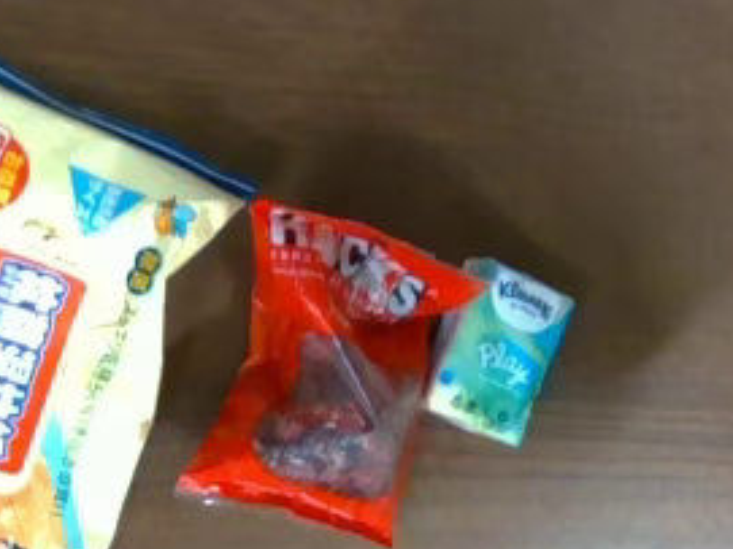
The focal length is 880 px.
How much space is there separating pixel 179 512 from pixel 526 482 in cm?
17.2

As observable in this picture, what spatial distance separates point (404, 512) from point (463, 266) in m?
0.12

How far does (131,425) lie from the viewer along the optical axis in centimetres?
36.4

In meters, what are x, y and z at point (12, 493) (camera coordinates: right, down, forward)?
(-0.142, 0.088, 0.340)

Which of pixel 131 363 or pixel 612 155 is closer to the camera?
pixel 131 363

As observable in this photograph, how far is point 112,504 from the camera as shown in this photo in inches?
14.26

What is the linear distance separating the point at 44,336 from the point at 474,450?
211 mm

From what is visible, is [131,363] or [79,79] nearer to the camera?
[131,363]

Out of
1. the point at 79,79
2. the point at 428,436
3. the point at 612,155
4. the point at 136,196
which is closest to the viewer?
the point at 136,196

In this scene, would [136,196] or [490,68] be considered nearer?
[136,196]

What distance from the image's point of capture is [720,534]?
18.72 inches

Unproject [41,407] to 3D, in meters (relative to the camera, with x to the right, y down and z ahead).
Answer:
(-0.132, 0.054, 0.347)

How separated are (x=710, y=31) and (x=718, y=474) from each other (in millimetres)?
238

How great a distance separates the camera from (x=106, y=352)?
356mm

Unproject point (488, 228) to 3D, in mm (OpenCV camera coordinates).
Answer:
(59, -23, 442)

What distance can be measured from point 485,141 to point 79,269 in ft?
0.68

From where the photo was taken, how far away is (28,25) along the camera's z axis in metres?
0.38

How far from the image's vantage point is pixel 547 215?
45.2cm

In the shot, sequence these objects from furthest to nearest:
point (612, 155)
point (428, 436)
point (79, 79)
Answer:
point (612, 155)
point (428, 436)
point (79, 79)

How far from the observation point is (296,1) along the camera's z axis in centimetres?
41.6

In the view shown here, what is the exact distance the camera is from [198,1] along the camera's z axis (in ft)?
1.32

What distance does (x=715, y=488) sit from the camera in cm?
47.6

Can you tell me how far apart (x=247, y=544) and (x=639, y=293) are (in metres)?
0.24
